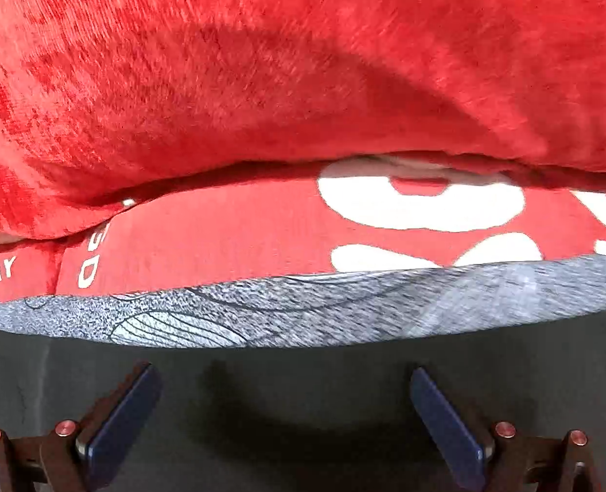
Query: how far between the surface at (55, 355) and the surface at (214, 269)
In centimetres, please. Just the number.
Result: 15
Query: Identify the one closer to the camera: the surface at (216, 65) or the surface at (55, 355).
Result: surface at (216, 65)
Query: The surface at (92, 183) closer than 9 cm to the lens?
Result: No
Query: What depth would a depth sensor at the camera report for the surface at (457, 81), in centimetres? Just the number.
Result: 10
